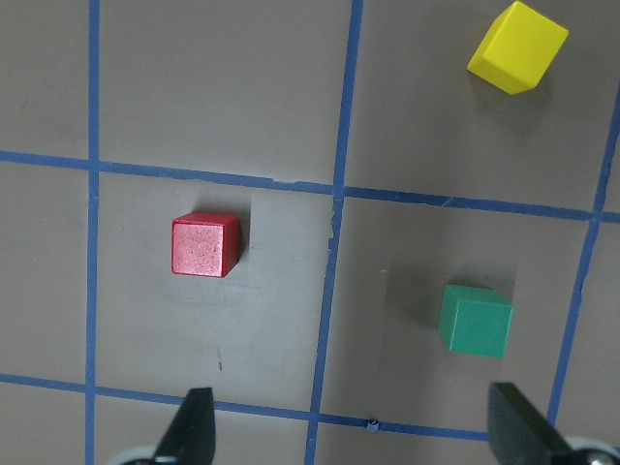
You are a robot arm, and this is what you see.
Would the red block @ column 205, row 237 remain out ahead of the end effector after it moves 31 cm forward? no
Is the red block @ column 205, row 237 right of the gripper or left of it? left
